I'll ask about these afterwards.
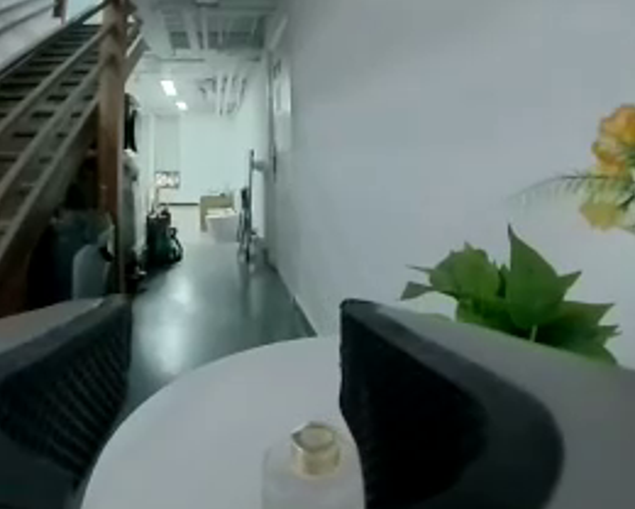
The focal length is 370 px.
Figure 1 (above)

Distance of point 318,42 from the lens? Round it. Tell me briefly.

Around 6 feet.

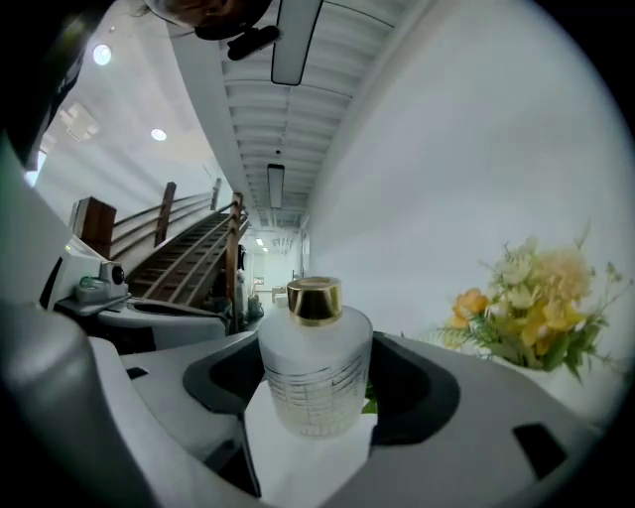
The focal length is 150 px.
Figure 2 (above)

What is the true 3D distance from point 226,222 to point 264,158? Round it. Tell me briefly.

About 3 feet apart.

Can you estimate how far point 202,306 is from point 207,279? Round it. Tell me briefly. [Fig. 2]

1 foot

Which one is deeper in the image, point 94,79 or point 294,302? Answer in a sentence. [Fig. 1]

Point 294,302, it's more distant.

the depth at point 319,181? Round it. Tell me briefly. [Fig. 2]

7 feet, roughly.

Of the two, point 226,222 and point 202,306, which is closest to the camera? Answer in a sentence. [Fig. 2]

The closer one is point 202,306.

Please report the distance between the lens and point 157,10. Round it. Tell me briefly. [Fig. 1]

Approximately 9 feet.

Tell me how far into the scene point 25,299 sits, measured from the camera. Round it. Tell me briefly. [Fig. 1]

Looks like 5 feet.

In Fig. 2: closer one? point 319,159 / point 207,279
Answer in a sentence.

Point 207,279 is nearer the lens.

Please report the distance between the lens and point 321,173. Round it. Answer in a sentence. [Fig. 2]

It's about 7 feet away.

